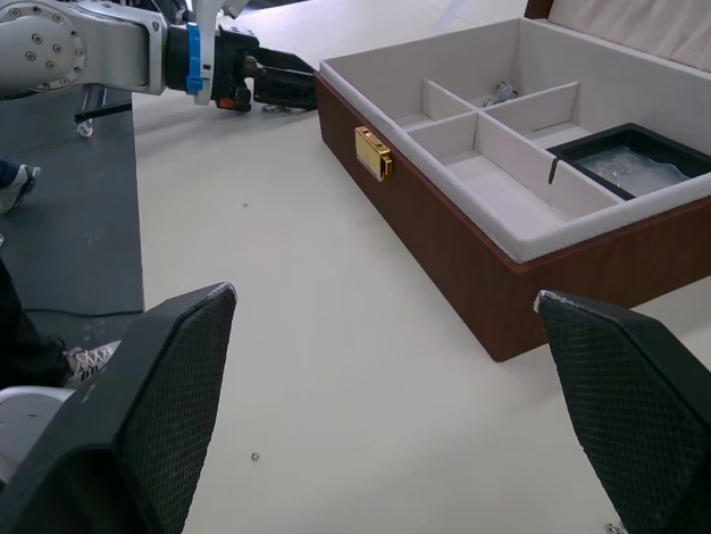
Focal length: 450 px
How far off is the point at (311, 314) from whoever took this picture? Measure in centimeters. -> 20.8
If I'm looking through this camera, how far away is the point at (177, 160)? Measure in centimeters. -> 33.3
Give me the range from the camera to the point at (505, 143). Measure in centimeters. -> 26.2
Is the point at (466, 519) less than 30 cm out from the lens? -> yep
